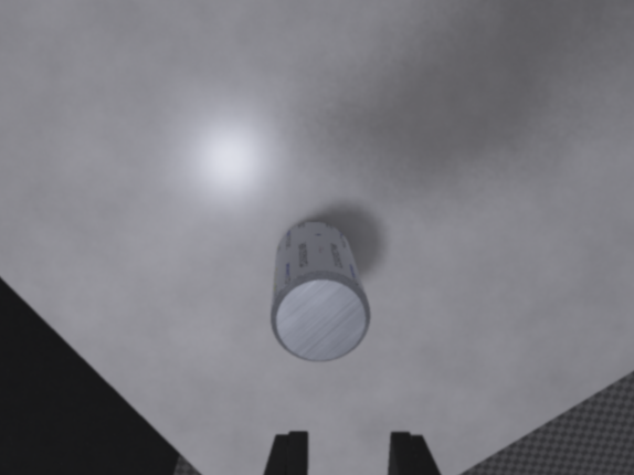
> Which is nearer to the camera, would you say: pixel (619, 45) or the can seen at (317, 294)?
can seen at (317, 294)
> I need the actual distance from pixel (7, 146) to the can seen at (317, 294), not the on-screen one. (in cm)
28.1
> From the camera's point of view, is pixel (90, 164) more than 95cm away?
No
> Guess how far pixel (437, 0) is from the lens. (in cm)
38.0
